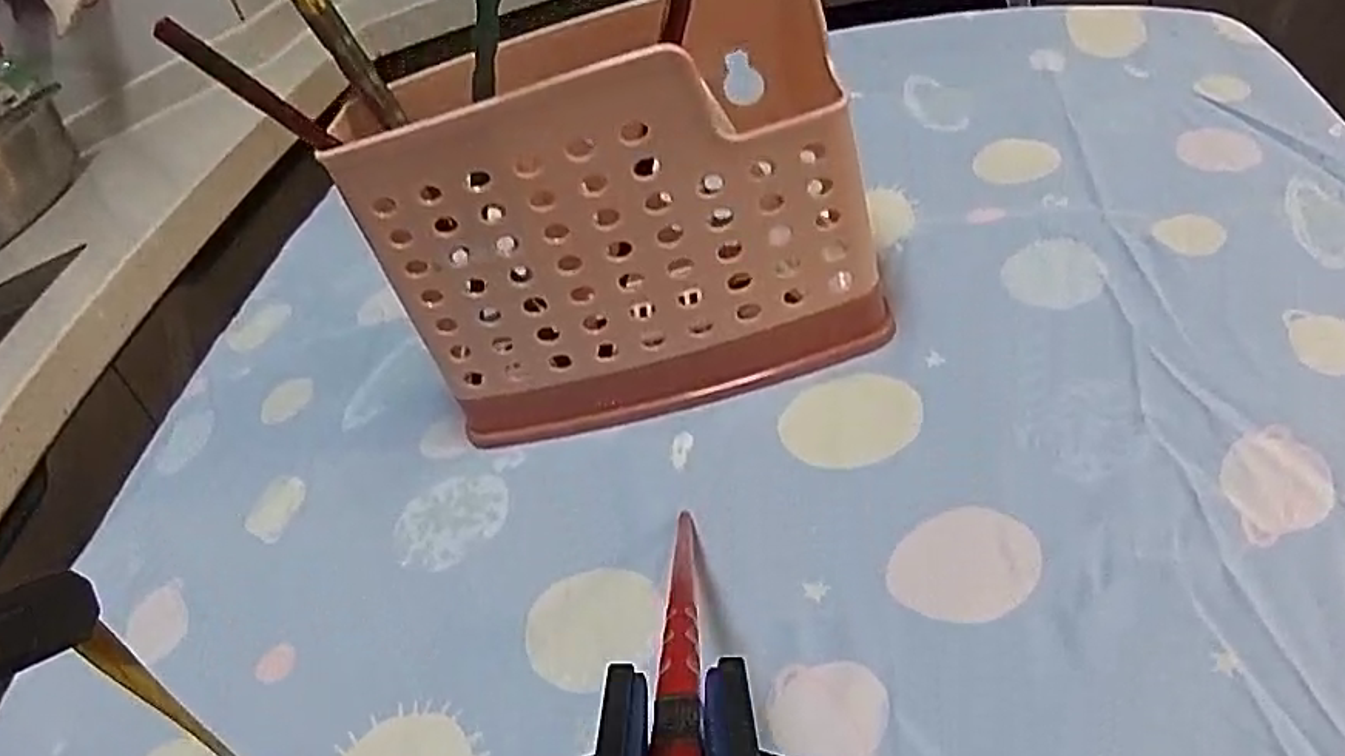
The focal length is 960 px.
Set the gripper width for the pink perforated utensil holder @ 643,227: how wide is it, in millimeters?
181 millimetres.

